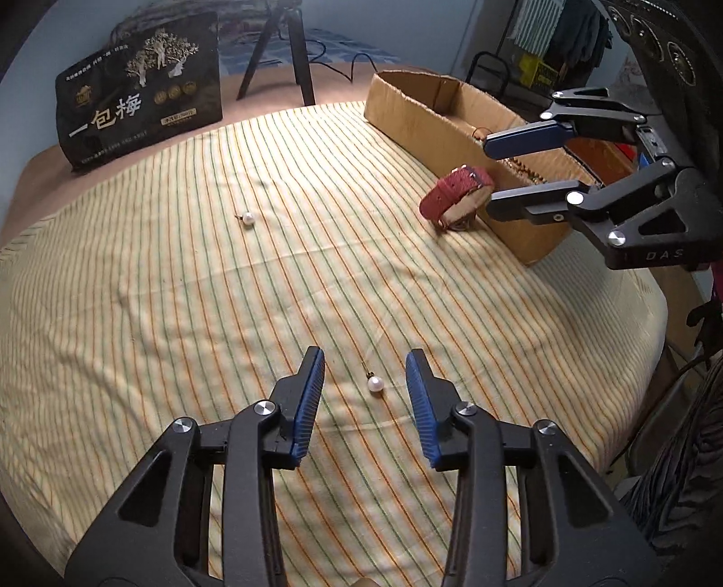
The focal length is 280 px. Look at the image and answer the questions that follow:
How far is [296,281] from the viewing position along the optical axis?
16.6cm

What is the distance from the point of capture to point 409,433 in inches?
5.12

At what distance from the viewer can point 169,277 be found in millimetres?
152

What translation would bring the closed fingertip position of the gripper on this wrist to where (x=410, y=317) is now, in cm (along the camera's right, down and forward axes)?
(2.9, -1.5, 3.5)

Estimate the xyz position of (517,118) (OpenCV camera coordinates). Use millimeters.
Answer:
(202, -219, 275)

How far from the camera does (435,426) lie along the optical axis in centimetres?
7.4

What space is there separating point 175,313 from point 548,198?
21.1 cm

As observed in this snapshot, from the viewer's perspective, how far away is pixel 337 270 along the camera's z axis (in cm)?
17.4

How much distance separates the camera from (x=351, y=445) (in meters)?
0.12

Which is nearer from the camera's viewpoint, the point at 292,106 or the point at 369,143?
the point at 369,143

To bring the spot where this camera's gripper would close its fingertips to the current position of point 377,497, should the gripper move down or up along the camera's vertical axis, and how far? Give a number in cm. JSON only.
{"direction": "down", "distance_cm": 7.2}

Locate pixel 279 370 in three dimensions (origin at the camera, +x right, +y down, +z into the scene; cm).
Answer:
(-4.4, 4.5, 13.7)

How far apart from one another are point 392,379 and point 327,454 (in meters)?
0.05

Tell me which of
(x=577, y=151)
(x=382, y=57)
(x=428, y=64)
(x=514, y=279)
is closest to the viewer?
(x=514, y=279)

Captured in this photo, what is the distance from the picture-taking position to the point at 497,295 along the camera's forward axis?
0.19m

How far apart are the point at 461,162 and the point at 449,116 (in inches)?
7.91

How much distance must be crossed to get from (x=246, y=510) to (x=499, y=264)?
0.718ft

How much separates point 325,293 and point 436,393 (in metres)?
0.10

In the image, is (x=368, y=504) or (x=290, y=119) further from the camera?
(x=290, y=119)

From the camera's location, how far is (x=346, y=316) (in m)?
0.16

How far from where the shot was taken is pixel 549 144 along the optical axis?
0.399ft

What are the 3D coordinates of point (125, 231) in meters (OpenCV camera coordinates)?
(-0.193, -0.044, 0.163)

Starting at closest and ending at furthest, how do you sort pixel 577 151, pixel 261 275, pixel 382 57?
pixel 261 275 → pixel 382 57 → pixel 577 151

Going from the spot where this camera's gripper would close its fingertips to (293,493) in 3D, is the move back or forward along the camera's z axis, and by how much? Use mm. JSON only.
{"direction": "back", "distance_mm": 26}

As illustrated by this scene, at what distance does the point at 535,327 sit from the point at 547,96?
2519 mm

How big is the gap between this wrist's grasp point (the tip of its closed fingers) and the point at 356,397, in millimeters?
25

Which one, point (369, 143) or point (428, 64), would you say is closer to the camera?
point (369, 143)
